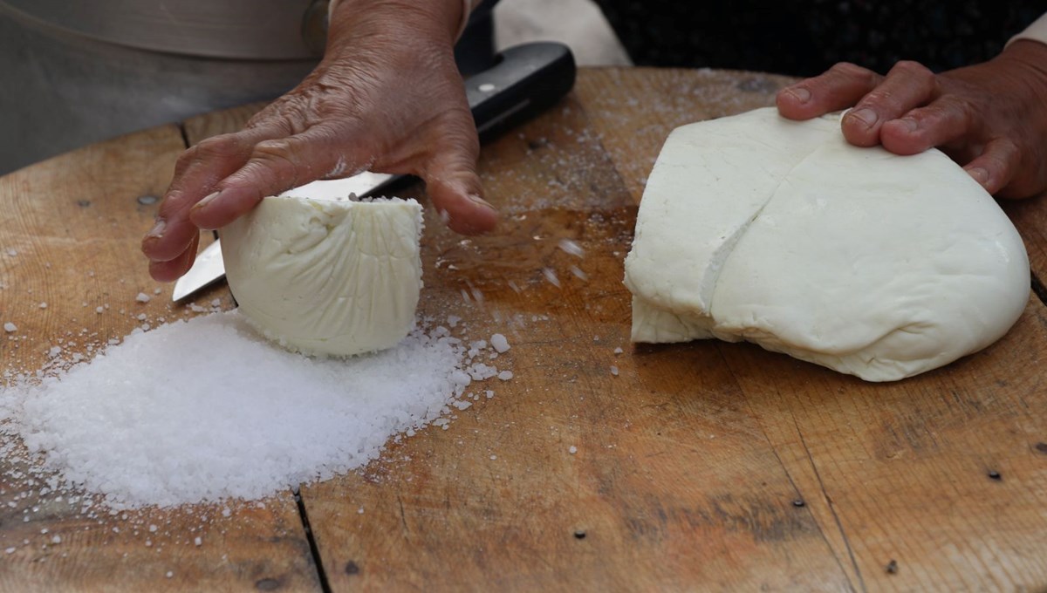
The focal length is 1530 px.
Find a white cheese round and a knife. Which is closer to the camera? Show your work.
White cheese round: at (820, 250), depth ≈ 68.1 cm
Knife: at (491, 117), depth ≈ 85.7 cm
Compare the depths: 68.1 < 85.7
Closer to the camera: white cheese round
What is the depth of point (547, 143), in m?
0.87
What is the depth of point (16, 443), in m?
0.68
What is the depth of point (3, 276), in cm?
76.5
